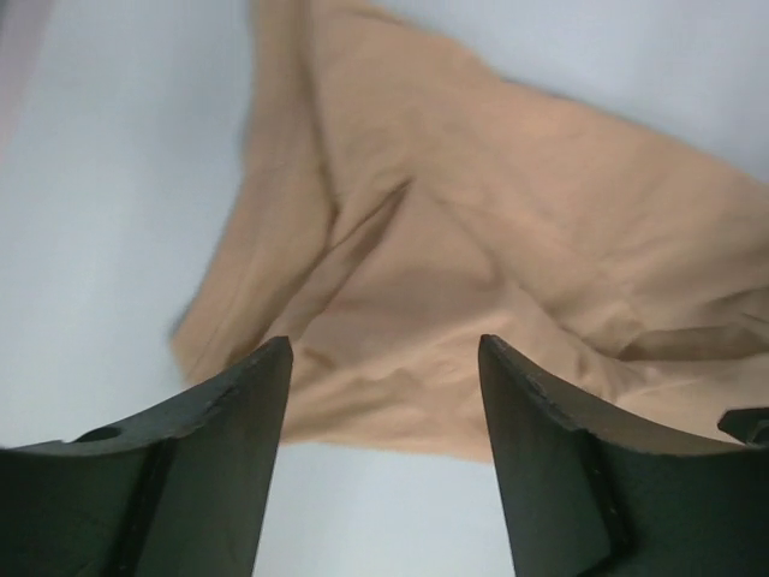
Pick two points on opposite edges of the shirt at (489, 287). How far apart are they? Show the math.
True size ≈ 20.8 cm
Opposite edges: (450, 455), (536, 90)
Size in pixels = √((536 − 450)² + (455 − 90)²) = 375 px
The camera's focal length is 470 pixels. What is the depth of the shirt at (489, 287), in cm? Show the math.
Distance from the camera = focal length × true size / size in pixels = 470 × 20.8 / 375 = 26.1 cm
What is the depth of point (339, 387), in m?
0.26
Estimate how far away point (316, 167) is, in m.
0.23
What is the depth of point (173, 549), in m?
0.07
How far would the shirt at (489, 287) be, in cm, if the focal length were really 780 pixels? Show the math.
Distance from the camera = focal length × true size / size in pixels = 780 × 20.8 / 375 = 43.3 cm
